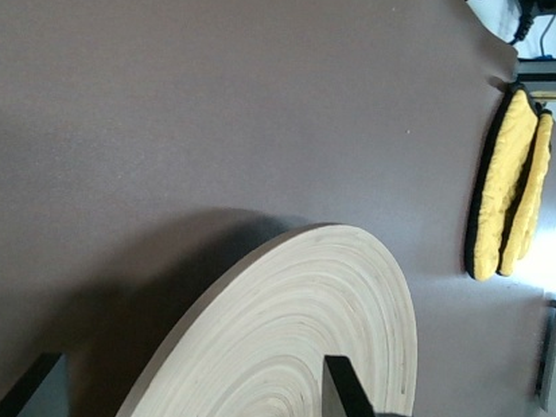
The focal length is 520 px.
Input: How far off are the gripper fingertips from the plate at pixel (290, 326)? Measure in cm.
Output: The fingertips are 15.7 cm from the plate at pixel (290, 326).
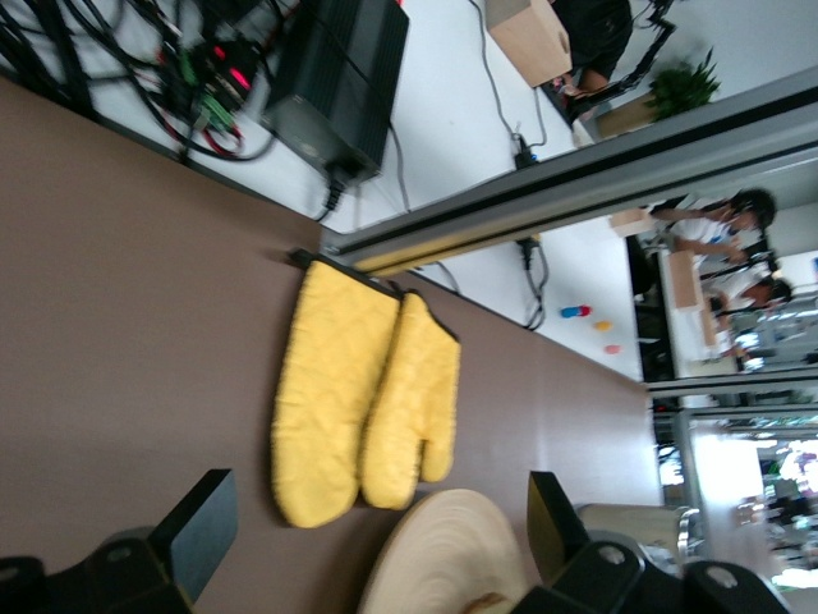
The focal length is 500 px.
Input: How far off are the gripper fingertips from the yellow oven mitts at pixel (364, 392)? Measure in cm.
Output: The fingertips are 31.8 cm from the yellow oven mitts at pixel (364, 392).
